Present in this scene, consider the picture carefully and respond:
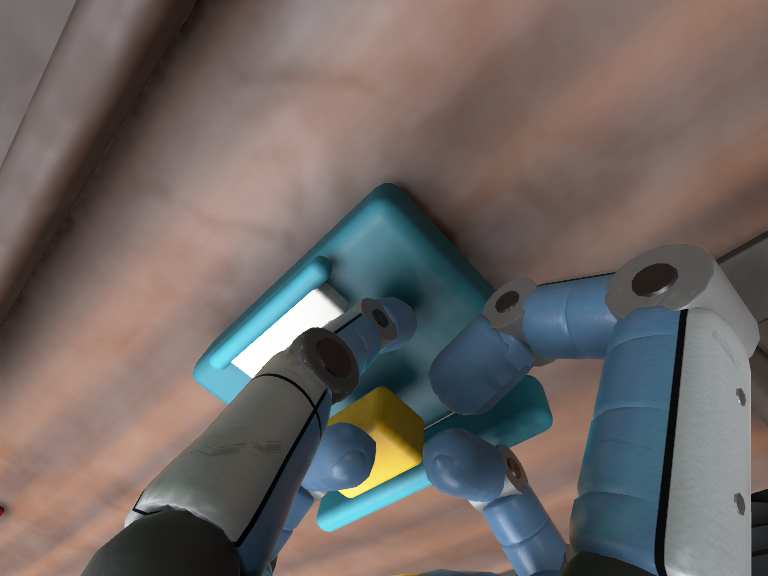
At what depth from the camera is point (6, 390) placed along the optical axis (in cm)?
21.6

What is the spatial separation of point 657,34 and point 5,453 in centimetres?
37.3

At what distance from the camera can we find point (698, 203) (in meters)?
0.128

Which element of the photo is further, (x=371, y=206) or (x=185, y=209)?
(x=185, y=209)

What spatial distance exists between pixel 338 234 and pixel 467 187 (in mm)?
46

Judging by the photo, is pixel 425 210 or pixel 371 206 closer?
pixel 371 206

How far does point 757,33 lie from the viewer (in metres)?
0.105

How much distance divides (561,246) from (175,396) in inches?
7.46

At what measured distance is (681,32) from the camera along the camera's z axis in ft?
0.351

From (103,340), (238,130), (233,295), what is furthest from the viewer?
(103,340)

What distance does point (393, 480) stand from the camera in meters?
0.145

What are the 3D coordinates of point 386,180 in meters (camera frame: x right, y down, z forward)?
(0.001, -0.036, 0.136)

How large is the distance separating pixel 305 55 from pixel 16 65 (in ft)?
0.259

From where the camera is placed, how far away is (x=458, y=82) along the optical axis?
4.68 inches

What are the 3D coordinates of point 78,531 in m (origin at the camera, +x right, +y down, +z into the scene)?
(-0.215, 0.171, 0.285)

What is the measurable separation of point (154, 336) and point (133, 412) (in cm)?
5.9

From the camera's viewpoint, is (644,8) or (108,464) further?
(108,464)

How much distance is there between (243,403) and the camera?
0.061 metres

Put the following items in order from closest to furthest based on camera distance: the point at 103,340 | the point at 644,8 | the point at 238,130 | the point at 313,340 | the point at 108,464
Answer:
the point at 313,340
the point at 644,8
the point at 238,130
the point at 103,340
the point at 108,464

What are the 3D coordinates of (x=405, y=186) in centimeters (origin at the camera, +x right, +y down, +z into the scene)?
(0.7, -3.4, 13.6)

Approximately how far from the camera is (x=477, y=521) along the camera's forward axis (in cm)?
22.4

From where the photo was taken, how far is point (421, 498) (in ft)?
0.720

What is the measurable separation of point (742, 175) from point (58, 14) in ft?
0.644
